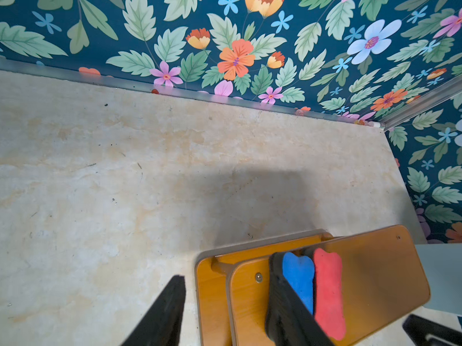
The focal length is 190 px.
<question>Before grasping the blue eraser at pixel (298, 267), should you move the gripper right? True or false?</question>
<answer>True.</answer>
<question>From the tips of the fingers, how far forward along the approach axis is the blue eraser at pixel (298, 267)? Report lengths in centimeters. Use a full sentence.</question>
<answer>The gripper's remaining advance to be level with the blue eraser at pixel (298, 267) is 6.1cm.</answer>
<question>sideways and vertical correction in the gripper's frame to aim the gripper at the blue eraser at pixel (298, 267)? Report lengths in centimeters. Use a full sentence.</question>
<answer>The in-plane displacement from the gripper axis to the blue eraser at pixel (298, 267) amounts to 6.3cm right and 6.5cm down.</answer>
